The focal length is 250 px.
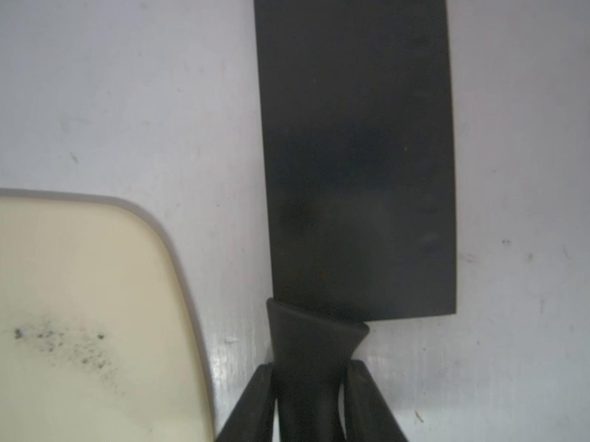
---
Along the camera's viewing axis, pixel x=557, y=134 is 9.1 cm out.
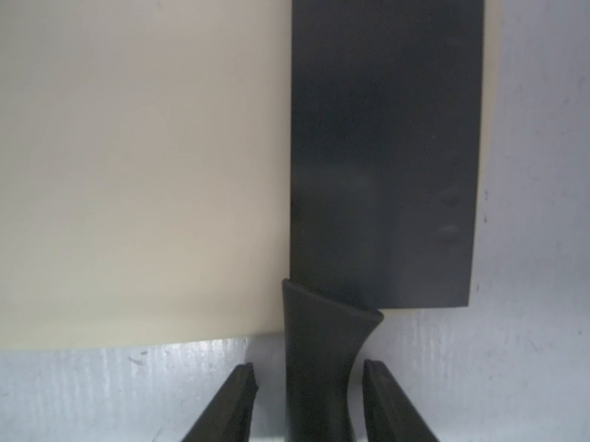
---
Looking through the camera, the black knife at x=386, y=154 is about 9.1 cm away.
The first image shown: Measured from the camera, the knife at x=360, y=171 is 8.7 cm away.
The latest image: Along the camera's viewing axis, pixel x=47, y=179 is 8.2 cm out.
